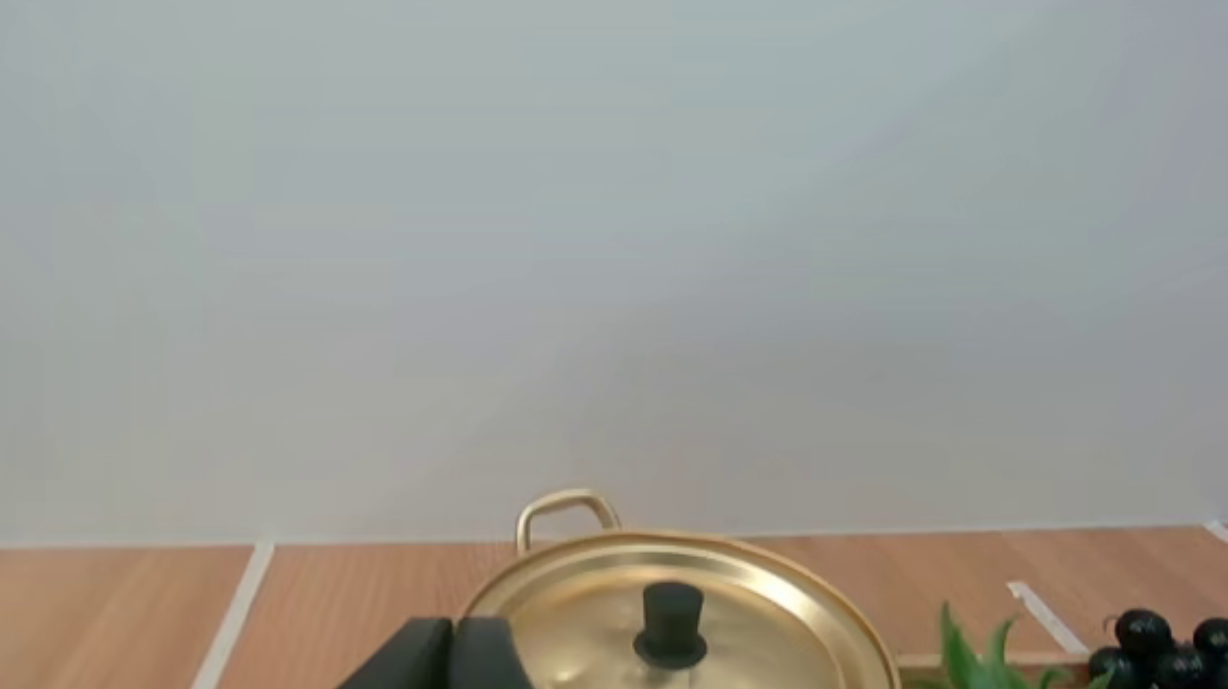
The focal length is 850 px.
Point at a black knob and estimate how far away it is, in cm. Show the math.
Position in the image: (670, 642)
Edges: (670, 583), (670, 668)
Size in the image = 668 - 583 = 85 px
Physical size ≈ 3.2 cm
Depth = focal length · physical size / size in the image = 850 · 3.2 / 85 = 32.0 cm
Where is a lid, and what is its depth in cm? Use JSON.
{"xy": [722, 685], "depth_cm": 31.2}
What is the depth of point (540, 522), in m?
0.535
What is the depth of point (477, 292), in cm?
47.1
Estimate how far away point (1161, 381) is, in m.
0.511
